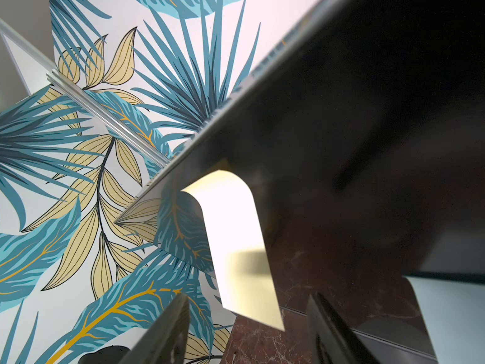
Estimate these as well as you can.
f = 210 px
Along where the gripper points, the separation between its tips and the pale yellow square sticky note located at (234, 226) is 2.5cm.
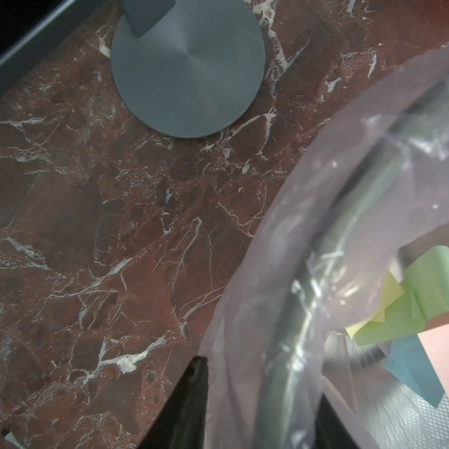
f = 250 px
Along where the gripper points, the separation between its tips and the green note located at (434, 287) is 10.0cm.
